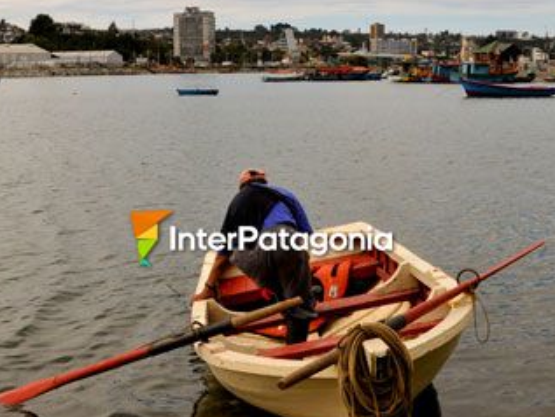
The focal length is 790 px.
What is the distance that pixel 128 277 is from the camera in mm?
20980

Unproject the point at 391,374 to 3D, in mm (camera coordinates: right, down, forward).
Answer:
(1314, 1913, 9074)

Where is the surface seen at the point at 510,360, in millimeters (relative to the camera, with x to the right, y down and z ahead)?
(4316, 2812, 14616)

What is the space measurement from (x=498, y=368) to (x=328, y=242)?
459 centimetres

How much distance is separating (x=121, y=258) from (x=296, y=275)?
12.6 metres

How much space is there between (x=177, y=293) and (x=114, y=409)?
697 cm

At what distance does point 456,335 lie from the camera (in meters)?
10.7

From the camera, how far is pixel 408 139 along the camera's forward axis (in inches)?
2510

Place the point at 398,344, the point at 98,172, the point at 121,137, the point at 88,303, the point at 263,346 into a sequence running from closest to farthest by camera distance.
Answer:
the point at 398,344 → the point at 263,346 → the point at 88,303 → the point at 98,172 → the point at 121,137

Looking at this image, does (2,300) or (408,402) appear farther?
(2,300)

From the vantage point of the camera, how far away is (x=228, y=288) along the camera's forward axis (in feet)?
48.4

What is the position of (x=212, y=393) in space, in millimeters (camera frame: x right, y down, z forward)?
(-1099, 3132, 13241)

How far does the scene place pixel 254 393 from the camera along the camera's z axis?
10.6 m

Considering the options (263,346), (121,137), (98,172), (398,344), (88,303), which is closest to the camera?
(398,344)

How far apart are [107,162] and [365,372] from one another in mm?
42073

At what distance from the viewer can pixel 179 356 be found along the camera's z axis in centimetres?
1516

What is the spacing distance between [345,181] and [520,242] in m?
16.2

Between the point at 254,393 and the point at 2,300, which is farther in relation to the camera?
the point at 2,300

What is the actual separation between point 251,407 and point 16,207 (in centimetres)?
2240

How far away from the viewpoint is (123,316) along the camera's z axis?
57.8 feet

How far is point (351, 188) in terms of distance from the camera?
38018 millimetres

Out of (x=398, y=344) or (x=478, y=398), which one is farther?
(x=478, y=398)

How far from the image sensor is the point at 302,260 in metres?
11.8
